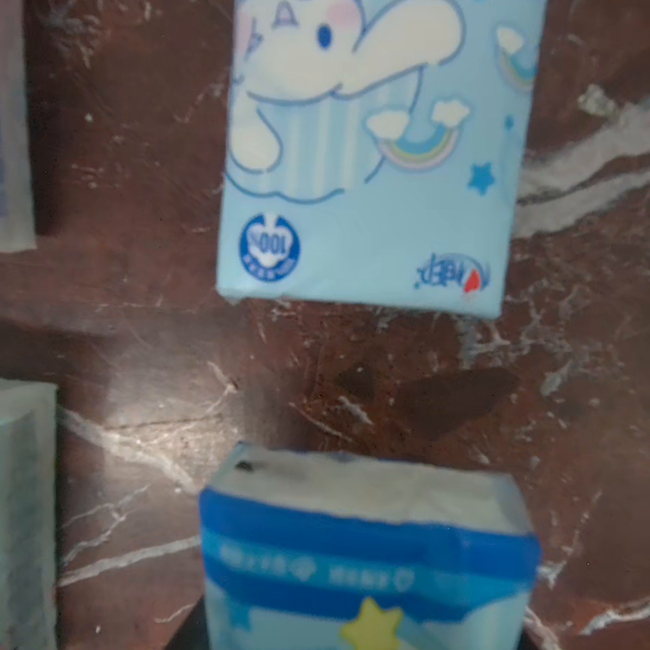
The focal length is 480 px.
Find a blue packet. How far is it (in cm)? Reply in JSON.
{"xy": [374, 563], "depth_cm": 6.6}
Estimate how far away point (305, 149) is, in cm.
8.1
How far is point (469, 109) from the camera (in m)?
0.080
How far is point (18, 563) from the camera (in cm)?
10.7
